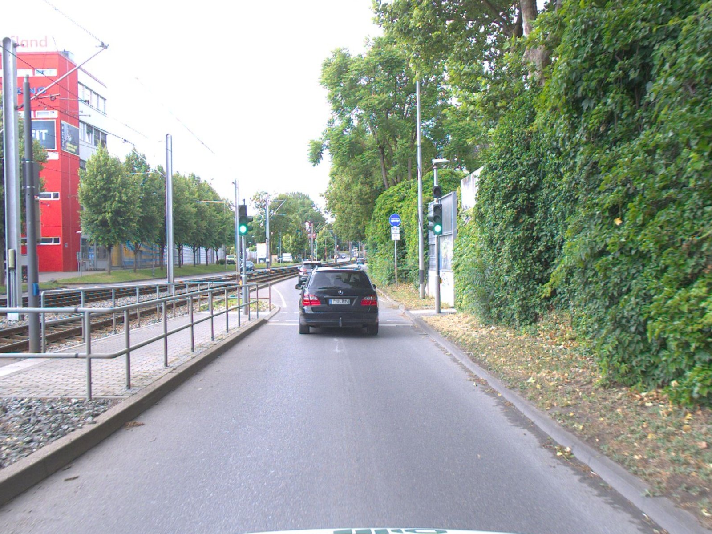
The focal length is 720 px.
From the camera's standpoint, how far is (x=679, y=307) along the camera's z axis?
601cm

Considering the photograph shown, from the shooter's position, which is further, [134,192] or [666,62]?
[134,192]

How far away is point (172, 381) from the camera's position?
8734 millimetres

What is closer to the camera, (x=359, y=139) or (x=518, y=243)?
(x=518, y=243)

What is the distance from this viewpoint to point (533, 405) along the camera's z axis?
775cm

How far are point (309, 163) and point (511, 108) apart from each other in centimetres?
3449

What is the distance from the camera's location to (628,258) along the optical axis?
23.6ft

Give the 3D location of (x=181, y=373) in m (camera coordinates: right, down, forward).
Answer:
(-2.28, 1.32, 9.39)

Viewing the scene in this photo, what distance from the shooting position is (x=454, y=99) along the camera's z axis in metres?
17.6

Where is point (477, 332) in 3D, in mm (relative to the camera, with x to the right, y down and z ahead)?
(2408, 1239, 14272)

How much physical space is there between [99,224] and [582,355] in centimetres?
6571

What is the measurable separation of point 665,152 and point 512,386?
12.2 ft

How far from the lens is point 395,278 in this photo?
126 ft

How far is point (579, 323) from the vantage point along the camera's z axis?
1122 cm

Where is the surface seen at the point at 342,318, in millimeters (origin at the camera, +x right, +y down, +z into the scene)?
(-270, 1012, 14753)

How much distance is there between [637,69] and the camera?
697 centimetres

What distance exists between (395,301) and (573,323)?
15894 millimetres

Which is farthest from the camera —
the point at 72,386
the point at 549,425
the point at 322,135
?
the point at 322,135

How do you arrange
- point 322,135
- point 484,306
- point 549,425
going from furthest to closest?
point 322,135 → point 484,306 → point 549,425

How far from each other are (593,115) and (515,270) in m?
5.94

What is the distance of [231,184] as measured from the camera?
55329 millimetres

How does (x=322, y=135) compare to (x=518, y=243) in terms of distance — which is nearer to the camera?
(x=518, y=243)

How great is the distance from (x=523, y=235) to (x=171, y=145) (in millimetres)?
26213
